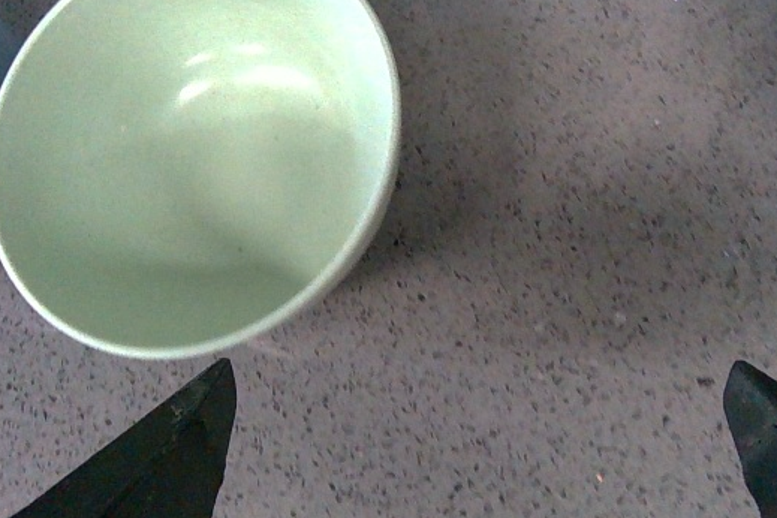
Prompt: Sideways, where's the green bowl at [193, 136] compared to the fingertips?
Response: left by 0.097 m

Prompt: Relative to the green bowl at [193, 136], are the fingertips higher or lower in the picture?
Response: lower

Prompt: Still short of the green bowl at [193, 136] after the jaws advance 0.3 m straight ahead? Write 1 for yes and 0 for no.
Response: 0

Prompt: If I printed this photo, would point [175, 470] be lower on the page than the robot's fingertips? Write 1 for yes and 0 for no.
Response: 1

